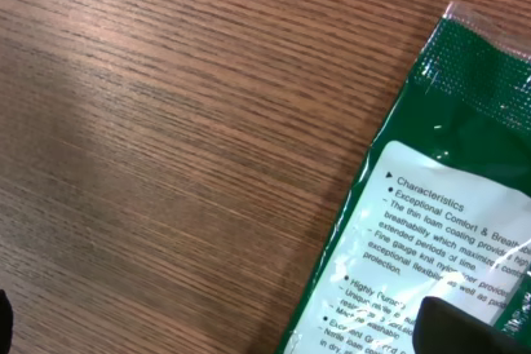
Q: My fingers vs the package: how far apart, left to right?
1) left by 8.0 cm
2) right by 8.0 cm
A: 2) right by 8.0 cm
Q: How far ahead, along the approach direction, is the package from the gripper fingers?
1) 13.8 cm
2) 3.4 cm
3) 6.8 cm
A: 2) 3.4 cm
